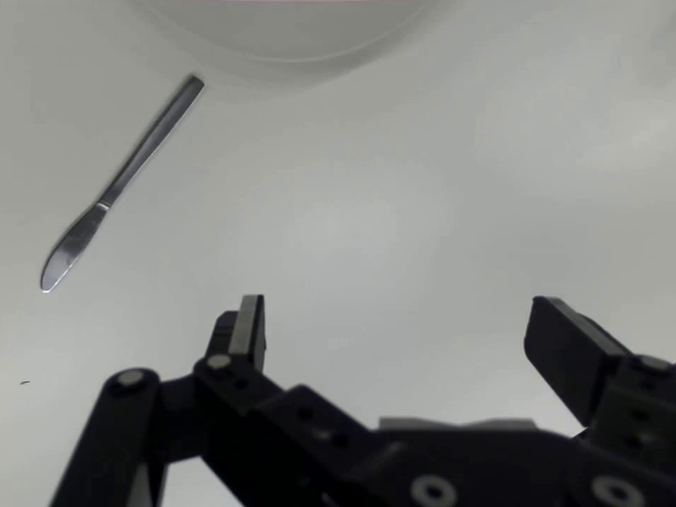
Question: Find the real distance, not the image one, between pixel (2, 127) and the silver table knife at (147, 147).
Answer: approximately 3.4 in

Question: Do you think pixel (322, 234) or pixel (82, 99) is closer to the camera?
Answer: pixel (82, 99)

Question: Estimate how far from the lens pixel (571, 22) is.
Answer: approximately 15.0 in

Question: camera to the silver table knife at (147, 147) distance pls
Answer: approximately 12.5 in

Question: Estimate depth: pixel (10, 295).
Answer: approximately 13.8 in

